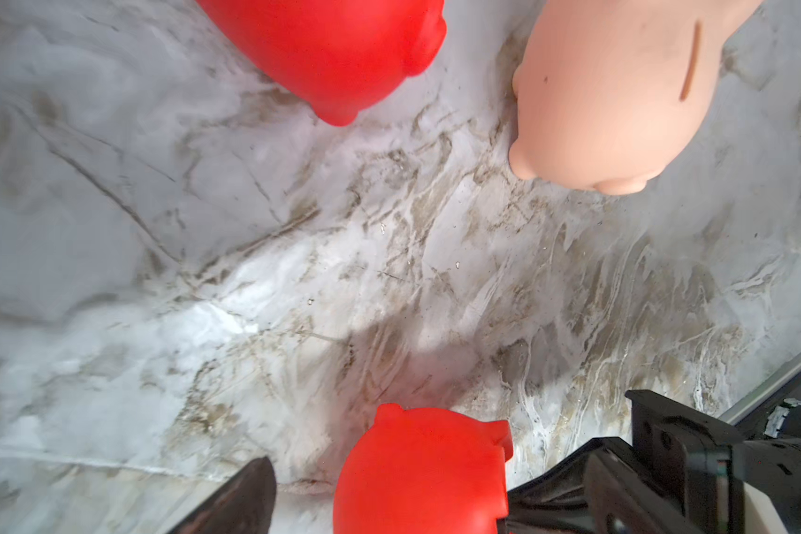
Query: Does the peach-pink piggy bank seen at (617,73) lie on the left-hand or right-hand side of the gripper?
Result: right
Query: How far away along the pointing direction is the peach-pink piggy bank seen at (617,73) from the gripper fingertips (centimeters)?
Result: around 11.7 cm
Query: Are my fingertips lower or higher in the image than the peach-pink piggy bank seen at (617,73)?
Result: lower
